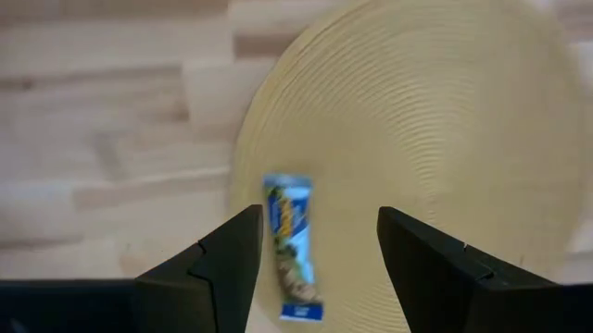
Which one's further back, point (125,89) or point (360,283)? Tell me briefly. Point (360,283).
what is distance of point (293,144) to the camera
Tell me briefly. Approximately 0.263 m.
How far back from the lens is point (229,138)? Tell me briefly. Maybe 0.253 m.
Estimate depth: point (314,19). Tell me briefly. 0.242 m from the camera.
